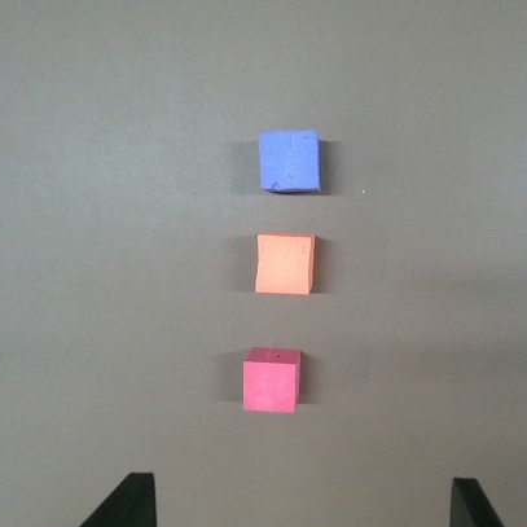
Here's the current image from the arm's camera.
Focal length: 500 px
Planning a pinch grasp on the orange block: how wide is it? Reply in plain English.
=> The orange block measures 6.0 centimetres across.
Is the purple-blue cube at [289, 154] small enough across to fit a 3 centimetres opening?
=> no
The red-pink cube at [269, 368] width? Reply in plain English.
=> The real width of the red-pink cube at [269, 368] is roughly 6.3 centimetres.
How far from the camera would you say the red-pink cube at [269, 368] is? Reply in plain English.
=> By my estimate, the red-pink cube at [269, 368] is 57.2 centimetres from the camera.
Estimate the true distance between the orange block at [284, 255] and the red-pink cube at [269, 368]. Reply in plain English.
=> A straight line from the orange block at [284, 255] to the red-pink cube at [269, 368] would be 12.9 centimetres long.
